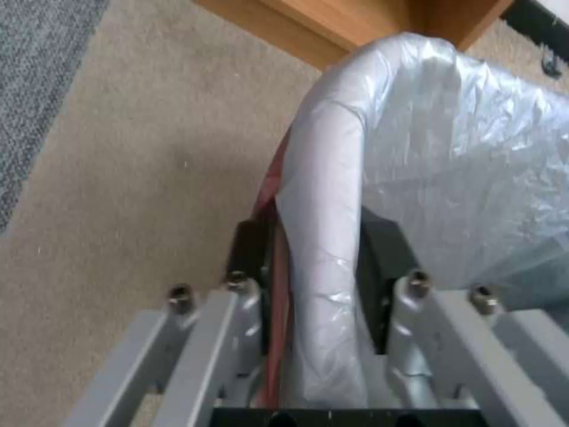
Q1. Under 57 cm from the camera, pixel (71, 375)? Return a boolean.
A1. true

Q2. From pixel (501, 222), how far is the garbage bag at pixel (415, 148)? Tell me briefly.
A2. Straight line: 7.0 cm.

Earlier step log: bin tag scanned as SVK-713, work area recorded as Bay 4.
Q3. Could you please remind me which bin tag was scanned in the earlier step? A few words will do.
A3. SVK-713

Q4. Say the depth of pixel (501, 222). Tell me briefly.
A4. About 15.1 cm from the camera.

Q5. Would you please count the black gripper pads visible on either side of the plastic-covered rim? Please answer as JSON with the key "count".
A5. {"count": 2}

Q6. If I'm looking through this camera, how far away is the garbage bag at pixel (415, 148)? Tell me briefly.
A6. The camera is 12.3 cm from the garbage bag at pixel (415, 148).

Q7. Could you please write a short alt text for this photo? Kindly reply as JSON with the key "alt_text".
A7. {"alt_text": "A robot gripper with its jaws on either side of the plastic-lined rim of a bin, above a beige carpet"}

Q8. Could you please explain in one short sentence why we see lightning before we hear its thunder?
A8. Light travels through air much faster than sound does.

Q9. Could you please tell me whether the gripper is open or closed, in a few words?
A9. Partly open, around the rim

